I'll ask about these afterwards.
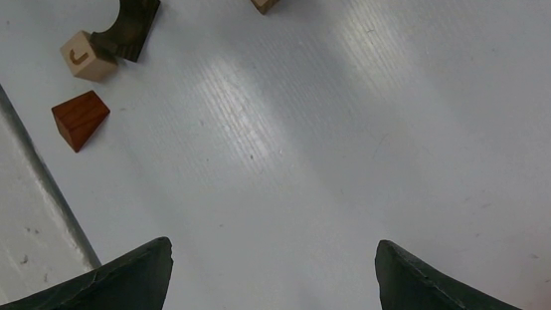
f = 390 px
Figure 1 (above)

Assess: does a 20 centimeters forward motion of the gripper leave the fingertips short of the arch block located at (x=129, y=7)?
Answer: Yes.
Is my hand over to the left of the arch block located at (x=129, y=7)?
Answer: No.
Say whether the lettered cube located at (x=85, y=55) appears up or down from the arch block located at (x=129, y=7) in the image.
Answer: Down.
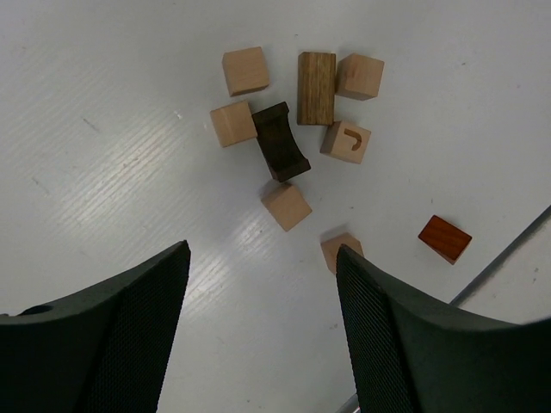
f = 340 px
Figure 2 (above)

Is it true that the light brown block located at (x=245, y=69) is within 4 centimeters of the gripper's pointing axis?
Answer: Yes.
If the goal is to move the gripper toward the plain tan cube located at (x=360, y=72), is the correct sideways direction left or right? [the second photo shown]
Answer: Right.
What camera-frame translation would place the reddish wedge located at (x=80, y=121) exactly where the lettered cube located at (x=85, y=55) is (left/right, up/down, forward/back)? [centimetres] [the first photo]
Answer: 1.5 centimeters right; 5.4 centimeters up; 2.0 centimeters back.
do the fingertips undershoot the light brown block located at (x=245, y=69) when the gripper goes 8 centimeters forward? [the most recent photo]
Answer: Yes.
